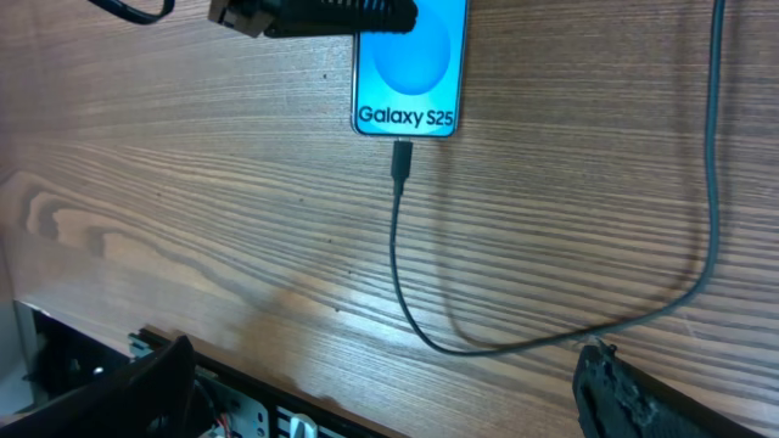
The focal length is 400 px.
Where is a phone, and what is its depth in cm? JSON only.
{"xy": [407, 79], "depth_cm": 24.9}
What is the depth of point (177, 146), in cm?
40.1
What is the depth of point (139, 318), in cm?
50.7
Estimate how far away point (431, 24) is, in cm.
23.9
